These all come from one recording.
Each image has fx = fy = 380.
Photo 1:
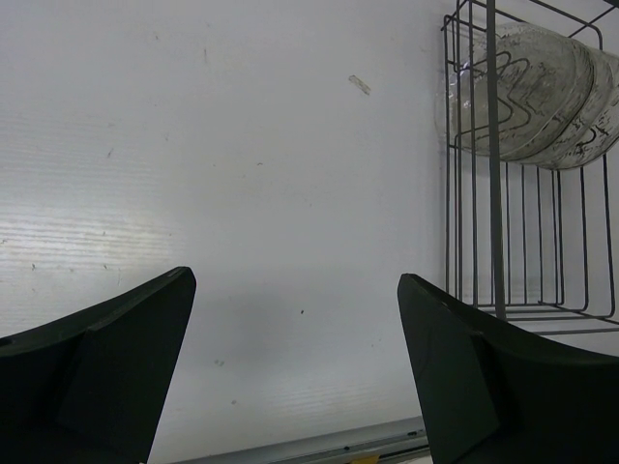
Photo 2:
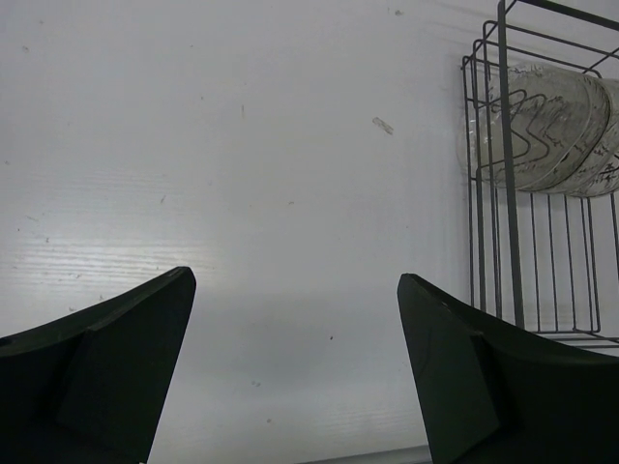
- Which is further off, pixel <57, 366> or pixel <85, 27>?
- Pixel <85, 27>.
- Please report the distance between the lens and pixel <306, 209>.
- About 43.0 cm.
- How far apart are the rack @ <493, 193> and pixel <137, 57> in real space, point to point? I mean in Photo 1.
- About 36.0 cm.
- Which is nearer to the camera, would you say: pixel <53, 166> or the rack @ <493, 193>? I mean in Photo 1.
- Pixel <53, 166>.
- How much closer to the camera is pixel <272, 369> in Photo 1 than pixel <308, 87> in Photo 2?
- 8.1 cm.
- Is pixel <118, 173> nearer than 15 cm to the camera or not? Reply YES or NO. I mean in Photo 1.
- NO.
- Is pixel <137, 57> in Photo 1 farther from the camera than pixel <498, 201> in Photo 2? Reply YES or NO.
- NO.
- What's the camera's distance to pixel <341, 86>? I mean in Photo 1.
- About 42.8 cm.
